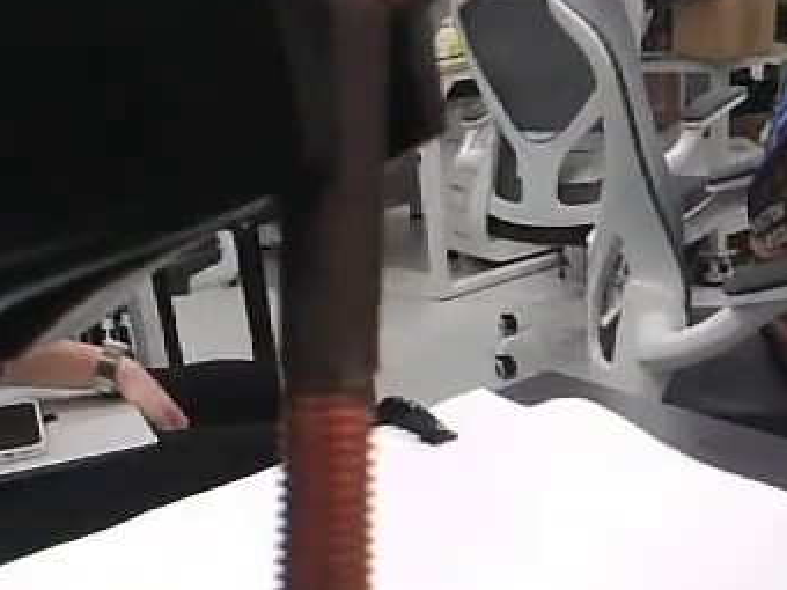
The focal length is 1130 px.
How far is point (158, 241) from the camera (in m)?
0.11
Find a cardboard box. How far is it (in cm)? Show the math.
Location: (727, 21)
Endpoints: (672, 17), (776, 17)
Apparent size = 776 - 672 = 104 px
Actual size ≈ 28.6 cm
Depth = focal length · actual size / apparent size = 1130 · 28.6 / 104 = 310.8 cm
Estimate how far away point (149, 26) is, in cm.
10.1
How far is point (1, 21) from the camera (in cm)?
10.5
